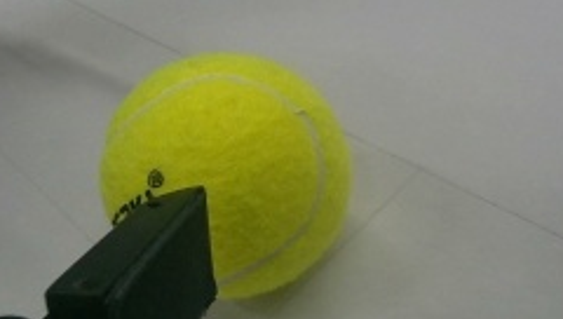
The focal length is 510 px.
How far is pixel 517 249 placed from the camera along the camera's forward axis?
14.5 centimetres

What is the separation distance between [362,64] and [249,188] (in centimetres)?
13.1

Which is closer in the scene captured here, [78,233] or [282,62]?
[78,233]

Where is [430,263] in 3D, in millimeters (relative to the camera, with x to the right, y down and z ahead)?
(45, 32, 149)

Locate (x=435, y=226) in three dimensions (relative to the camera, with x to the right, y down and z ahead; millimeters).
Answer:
(50, 21, 158)

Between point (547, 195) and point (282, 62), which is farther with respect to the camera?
point (282, 62)

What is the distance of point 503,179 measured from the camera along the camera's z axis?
0.17 metres

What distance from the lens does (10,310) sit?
17.7 centimetres

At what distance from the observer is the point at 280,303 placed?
0.502 ft

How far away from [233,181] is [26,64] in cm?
22.6

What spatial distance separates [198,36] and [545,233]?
205 millimetres

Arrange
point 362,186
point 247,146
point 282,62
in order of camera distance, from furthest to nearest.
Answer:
point 282,62 > point 362,186 > point 247,146

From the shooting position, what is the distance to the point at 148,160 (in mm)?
123

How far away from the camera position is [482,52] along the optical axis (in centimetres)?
21.8

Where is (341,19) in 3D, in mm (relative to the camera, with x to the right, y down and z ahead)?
(32, -71, 265)

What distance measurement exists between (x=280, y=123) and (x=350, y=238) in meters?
0.06

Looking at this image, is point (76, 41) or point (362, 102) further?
point (76, 41)

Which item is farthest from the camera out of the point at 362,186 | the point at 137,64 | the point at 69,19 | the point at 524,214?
the point at 69,19

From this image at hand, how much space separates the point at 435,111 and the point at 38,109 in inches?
7.38

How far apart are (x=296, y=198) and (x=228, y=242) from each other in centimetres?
1.9

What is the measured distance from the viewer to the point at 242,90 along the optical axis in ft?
0.41

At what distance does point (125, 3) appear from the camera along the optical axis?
0.33 meters

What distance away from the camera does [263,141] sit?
120mm
